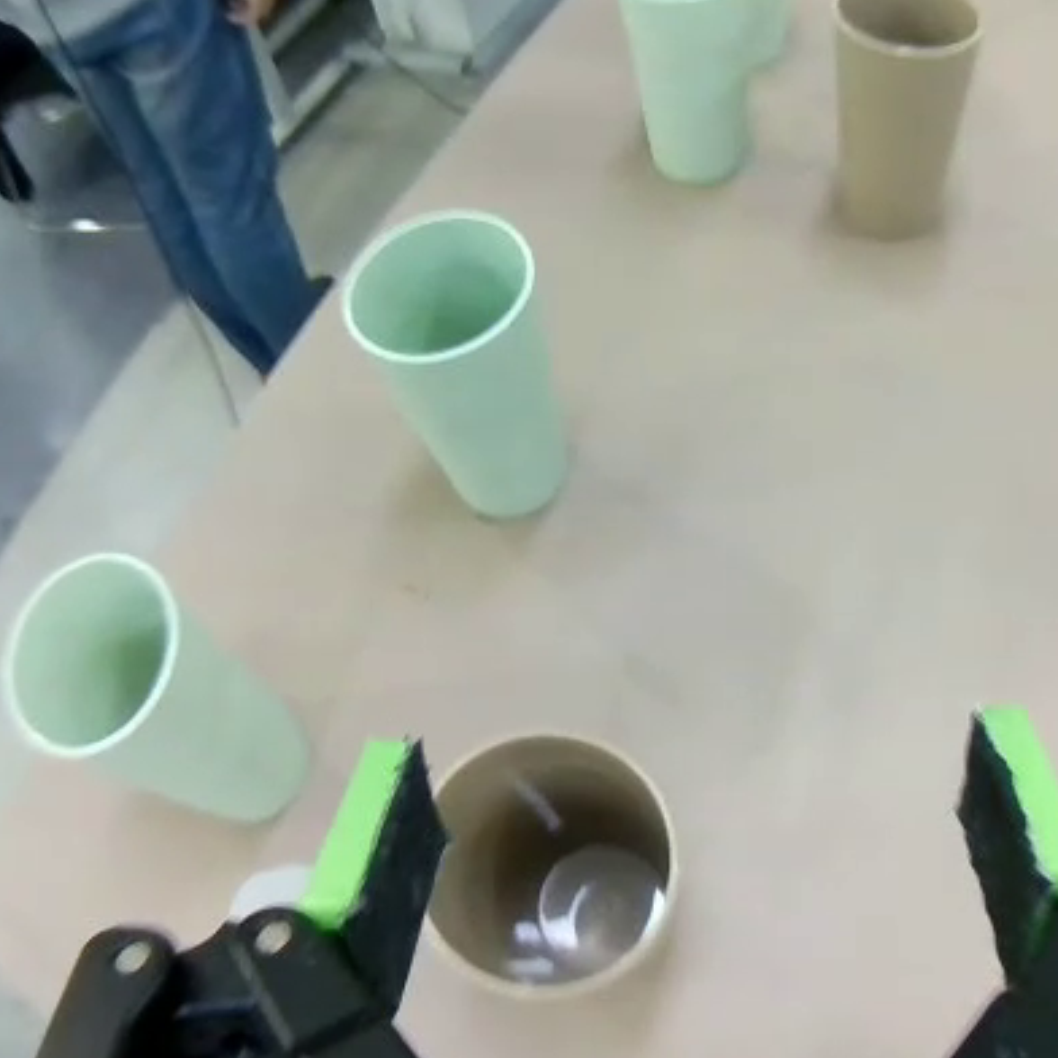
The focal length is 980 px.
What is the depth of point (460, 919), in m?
0.34
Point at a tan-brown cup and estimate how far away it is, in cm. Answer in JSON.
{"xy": [900, 155], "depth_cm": 54.8}
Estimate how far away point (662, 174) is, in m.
0.68
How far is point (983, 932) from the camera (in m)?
0.39
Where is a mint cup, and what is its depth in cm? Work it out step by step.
Location: (443, 290)
Edge pixels: (389, 381), (546, 352)
Size in the image = √((546 − 389)² + (381 − 352)²) = 160 px
Actual size ≈ 7.5 cm
Distance from the camera = focal length × actual size ÷ size in the image = 980 × 7.5 ÷ 160 = 45.9 cm
